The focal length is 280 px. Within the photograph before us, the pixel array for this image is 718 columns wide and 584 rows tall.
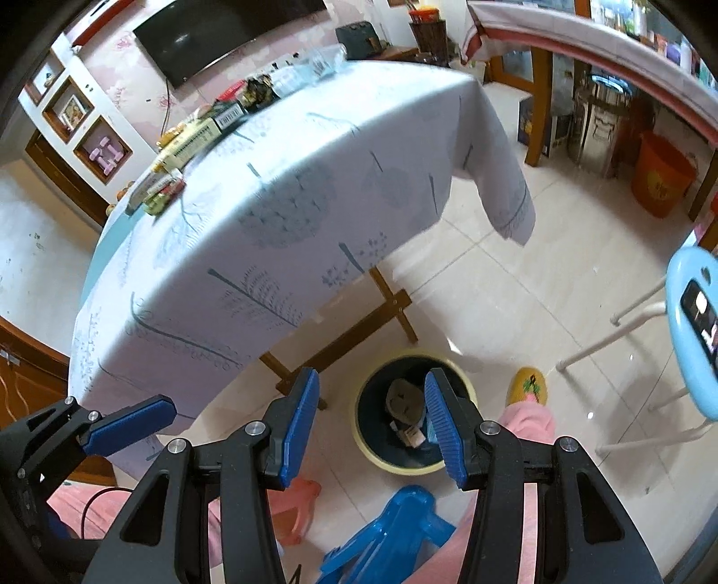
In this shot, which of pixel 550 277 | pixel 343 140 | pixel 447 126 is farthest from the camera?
pixel 550 277

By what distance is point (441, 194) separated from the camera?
290mm

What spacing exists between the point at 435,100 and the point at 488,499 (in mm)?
282

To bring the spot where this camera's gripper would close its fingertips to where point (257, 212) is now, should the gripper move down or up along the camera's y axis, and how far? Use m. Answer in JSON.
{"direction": "up", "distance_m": 0.111}

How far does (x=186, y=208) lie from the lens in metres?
0.236

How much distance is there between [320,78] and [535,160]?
3.599 feet

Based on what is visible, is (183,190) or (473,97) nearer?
(473,97)

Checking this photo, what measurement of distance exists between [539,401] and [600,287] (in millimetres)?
488

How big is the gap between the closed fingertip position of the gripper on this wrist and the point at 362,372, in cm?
73.4

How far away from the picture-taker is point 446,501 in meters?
0.604

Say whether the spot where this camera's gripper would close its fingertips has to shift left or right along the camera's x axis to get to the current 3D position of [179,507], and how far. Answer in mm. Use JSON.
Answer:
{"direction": "left", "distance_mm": 48}

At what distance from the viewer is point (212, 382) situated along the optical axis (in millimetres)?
303

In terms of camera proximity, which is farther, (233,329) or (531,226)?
(531,226)

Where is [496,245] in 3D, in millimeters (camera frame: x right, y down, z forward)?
(445, -216, 890)

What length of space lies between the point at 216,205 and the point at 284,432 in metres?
0.220

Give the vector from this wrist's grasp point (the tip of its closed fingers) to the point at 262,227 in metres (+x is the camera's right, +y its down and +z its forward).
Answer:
(-0.089, -0.101, 0.079)

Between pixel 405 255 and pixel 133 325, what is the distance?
0.883 meters

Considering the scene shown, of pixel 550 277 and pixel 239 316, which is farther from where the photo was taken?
pixel 550 277

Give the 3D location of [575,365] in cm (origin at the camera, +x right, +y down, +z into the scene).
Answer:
(61.5, 17.6, 64.7)

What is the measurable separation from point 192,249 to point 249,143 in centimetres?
15.0

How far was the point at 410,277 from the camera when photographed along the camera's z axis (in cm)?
93.1

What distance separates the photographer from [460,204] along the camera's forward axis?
1.011 meters

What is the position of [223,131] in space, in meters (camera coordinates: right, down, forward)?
(-0.210, -0.250, 0.295)

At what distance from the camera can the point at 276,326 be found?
0.300m

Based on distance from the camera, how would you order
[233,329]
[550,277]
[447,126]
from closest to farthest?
1. [447,126]
2. [233,329]
3. [550,277]

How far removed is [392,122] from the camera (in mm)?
198

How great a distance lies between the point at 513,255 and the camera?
0.854m
